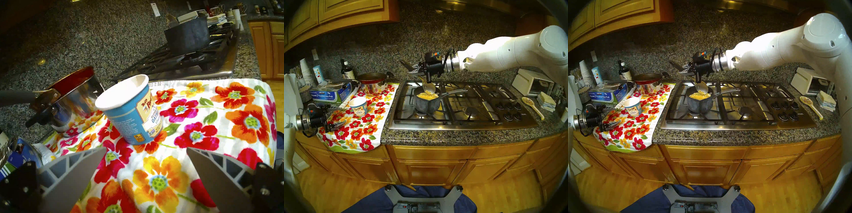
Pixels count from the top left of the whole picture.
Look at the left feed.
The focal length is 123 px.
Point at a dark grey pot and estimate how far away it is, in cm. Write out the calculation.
Location: (189, 35)
Endpoints: (183, 22), (194, 52)
Size in pixels = √((194 - 183)² + (52 - 22)²) = 32 px
Real size ≈ 9.5 cm
Depth = focal length × real size / size in pixels = 123 × 9.5 / 32 = 36.5 cm
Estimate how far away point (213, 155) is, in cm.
8.2
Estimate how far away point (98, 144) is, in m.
0.237
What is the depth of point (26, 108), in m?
0.397
